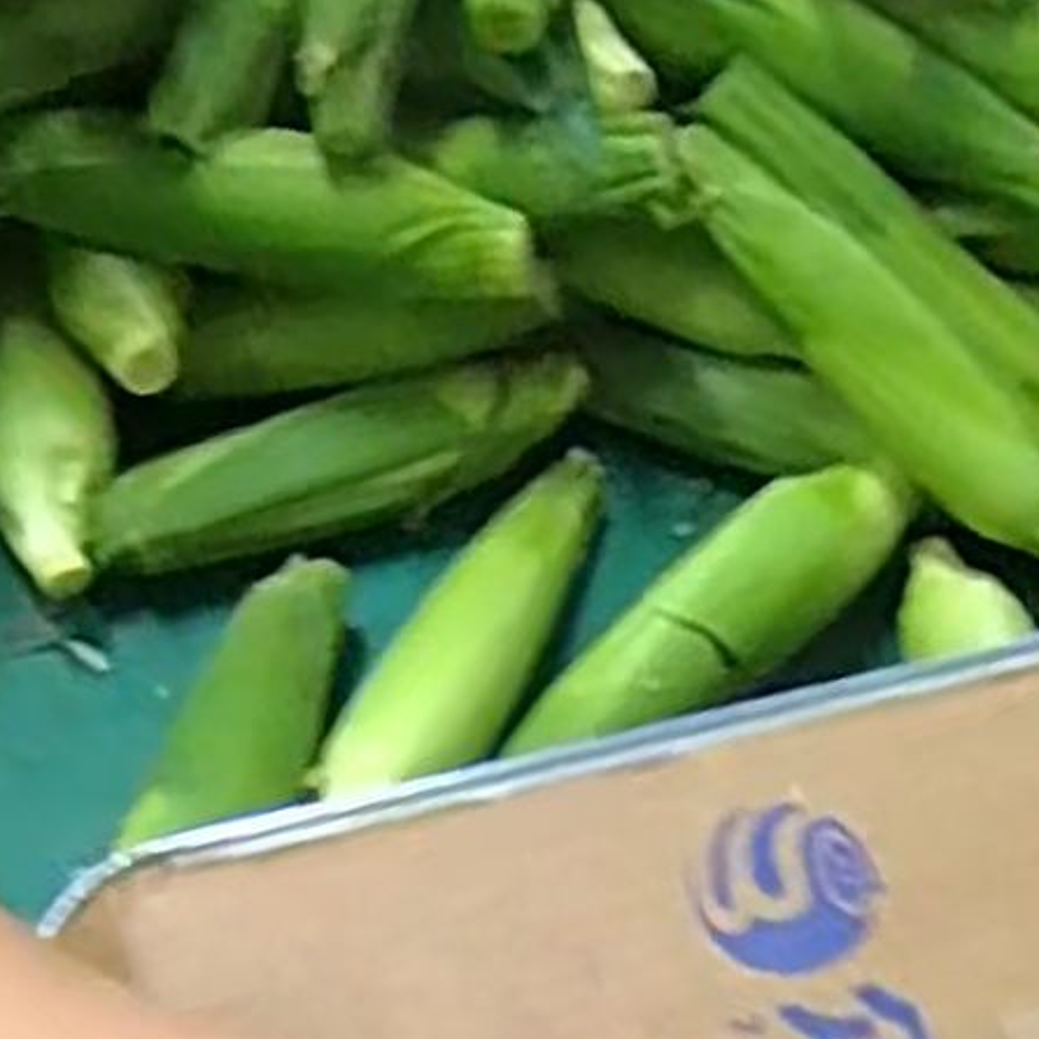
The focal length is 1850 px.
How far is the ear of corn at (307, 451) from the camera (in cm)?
76.1
